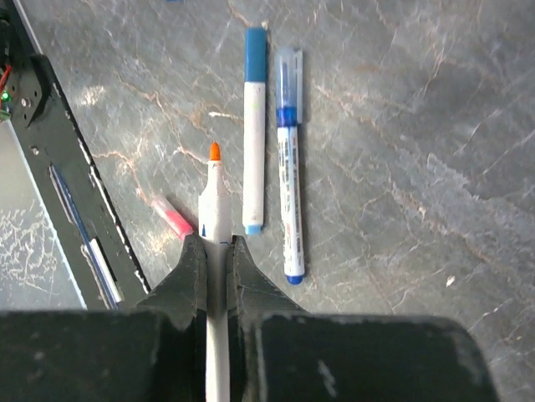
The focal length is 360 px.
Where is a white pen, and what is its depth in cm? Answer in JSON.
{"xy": [288, 58], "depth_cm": 19.8}
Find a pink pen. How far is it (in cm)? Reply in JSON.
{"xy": [162, 207], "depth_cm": 28.1}
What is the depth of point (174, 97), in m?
0.27
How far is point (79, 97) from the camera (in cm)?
34.8
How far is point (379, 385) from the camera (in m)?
0.03
